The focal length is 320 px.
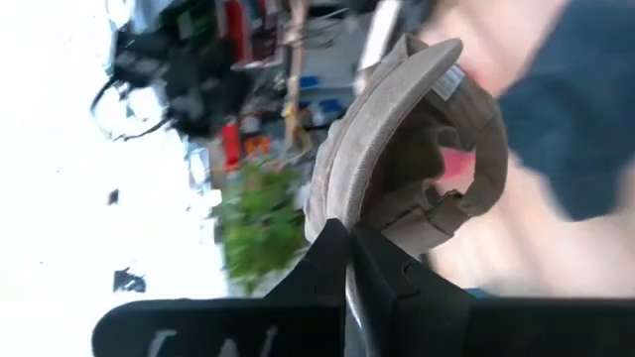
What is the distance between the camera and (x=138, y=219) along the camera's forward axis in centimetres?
371.3

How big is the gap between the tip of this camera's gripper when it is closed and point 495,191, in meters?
0.072

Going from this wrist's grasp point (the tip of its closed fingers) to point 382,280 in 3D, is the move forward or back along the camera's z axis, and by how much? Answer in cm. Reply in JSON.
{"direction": "back", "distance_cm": 4.2}

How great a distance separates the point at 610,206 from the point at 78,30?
468.4 centimetres

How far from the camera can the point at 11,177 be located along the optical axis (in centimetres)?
318.7

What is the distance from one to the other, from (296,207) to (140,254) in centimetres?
383.9

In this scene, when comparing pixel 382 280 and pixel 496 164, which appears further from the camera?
pixel 496 164

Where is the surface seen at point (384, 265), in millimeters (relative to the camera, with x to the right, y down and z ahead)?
(15, 19, 73)

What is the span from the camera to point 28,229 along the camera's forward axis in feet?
10.561

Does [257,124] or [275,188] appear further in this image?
[257,124]

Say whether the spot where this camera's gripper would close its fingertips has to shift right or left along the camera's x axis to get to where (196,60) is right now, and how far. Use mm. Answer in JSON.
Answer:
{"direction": "left", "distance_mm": 139}

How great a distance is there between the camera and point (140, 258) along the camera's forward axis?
3693 millimetres

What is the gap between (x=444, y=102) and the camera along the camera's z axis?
5.11 inches

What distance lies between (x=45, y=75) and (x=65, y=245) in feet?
5.952

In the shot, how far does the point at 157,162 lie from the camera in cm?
386.1

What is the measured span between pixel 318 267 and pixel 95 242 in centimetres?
426.2

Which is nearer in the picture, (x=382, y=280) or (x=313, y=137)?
(x=382, y=280)

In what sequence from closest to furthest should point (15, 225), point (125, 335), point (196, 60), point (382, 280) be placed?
point (125, 335) → point (382, 280) → point (196, 60) → point (15, 225)

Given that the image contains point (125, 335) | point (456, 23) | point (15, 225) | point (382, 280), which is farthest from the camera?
point (15, 225)

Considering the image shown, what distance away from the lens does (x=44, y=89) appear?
3.371 m

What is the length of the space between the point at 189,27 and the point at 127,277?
13.076 ft

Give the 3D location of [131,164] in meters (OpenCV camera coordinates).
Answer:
(-2.201, -0.203, 3.726)

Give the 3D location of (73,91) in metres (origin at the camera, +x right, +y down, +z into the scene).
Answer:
(-2.711, -0.989, 3.501)

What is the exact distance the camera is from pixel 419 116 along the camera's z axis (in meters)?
0.136

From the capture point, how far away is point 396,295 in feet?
0.200

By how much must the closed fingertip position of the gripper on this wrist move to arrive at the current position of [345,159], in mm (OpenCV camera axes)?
(-1, -27, 7)

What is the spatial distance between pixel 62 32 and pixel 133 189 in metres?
1.846
